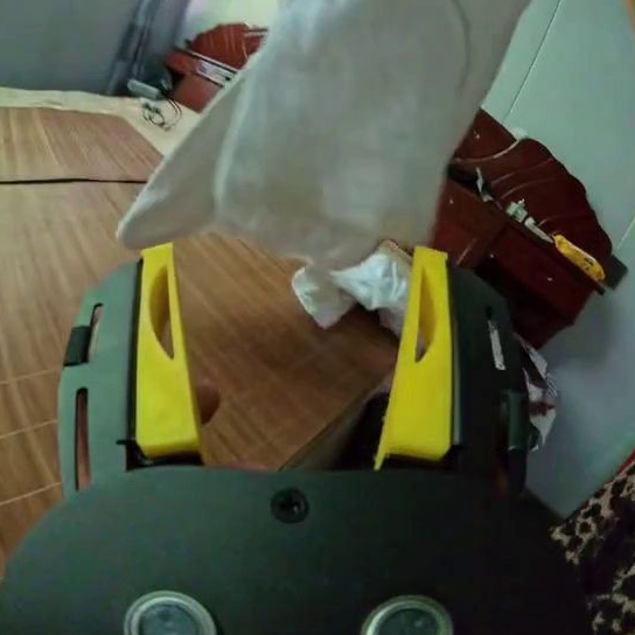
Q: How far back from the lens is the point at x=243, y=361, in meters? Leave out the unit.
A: 0.505
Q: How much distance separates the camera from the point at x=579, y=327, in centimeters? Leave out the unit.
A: 100.1
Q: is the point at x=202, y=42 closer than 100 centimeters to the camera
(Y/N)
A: N.
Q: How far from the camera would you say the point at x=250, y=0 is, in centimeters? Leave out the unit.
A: 127.6
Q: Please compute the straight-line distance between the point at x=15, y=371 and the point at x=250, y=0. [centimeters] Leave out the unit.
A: 212.4
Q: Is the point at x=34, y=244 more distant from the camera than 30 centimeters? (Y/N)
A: Y.
